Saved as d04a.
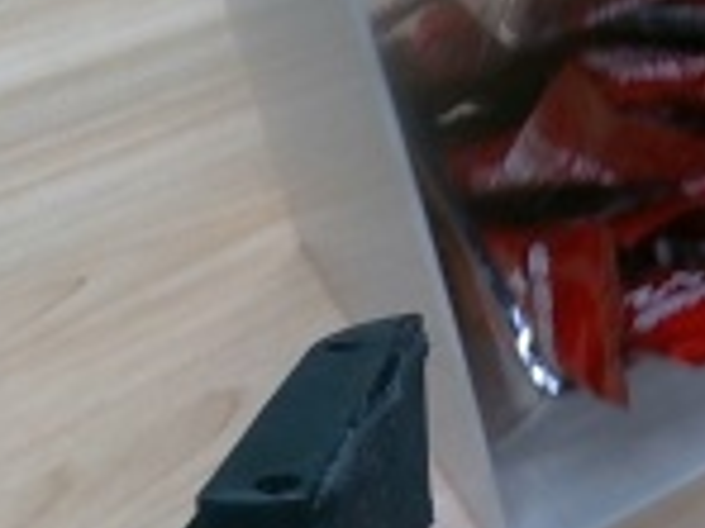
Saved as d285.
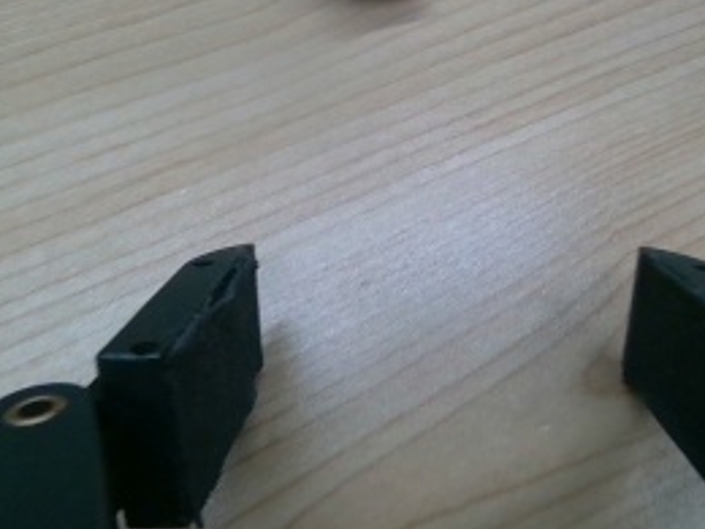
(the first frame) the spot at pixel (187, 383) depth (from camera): 0.27 m
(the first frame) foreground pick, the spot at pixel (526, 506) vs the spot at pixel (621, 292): the spot at pixel (621, 292)
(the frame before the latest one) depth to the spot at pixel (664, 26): 0.14 m
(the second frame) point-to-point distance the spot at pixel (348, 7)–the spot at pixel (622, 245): 0.09 m
